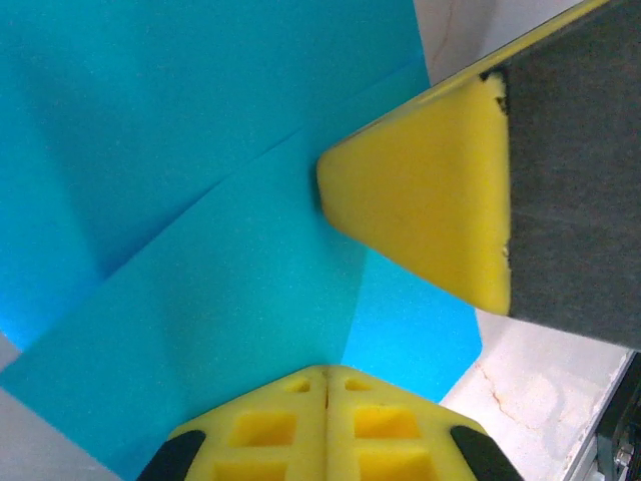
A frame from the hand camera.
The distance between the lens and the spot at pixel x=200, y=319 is 7 centimeters.
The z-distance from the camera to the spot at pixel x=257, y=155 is 7 centimeters.
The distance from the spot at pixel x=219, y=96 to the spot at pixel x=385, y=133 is 3 centimeters.
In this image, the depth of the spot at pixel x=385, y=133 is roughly 6 centimeters.
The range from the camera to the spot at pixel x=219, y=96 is 7 centimeters.
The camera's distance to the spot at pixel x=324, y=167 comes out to 8 centimeters.
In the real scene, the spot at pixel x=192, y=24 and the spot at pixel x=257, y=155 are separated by 2 centimeters, point to point.
